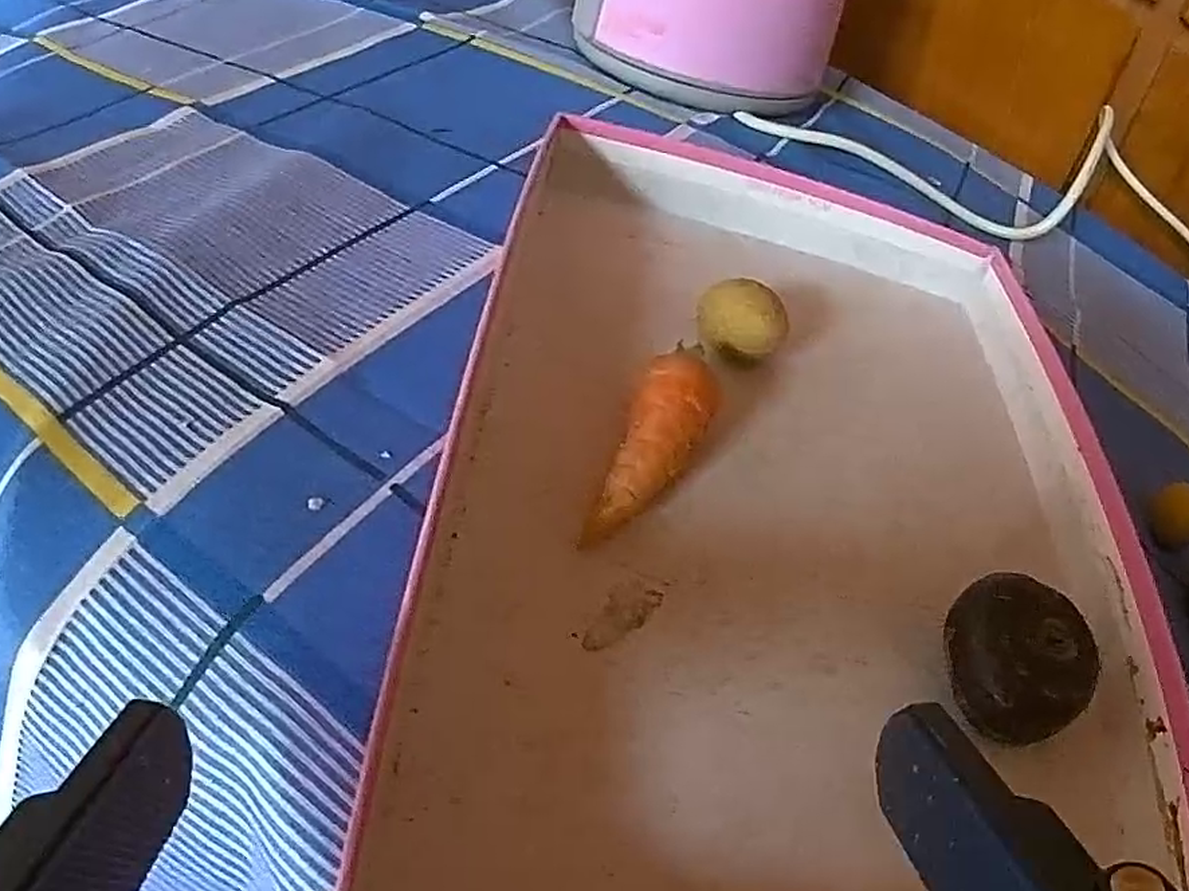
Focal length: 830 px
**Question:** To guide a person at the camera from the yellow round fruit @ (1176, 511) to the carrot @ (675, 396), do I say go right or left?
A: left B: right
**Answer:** A

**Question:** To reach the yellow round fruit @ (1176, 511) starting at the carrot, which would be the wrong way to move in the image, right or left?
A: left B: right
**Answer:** A

